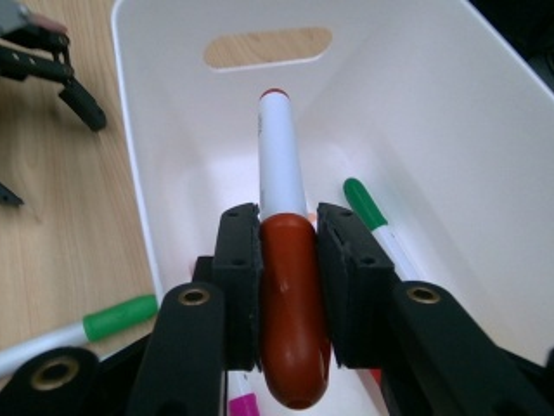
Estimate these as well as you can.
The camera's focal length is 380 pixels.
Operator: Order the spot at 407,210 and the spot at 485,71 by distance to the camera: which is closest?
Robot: The spot at 485,71.
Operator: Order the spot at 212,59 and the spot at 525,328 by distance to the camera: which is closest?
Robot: The spot at 525,328.
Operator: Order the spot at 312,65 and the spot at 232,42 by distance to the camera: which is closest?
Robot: The spot at 312,65.
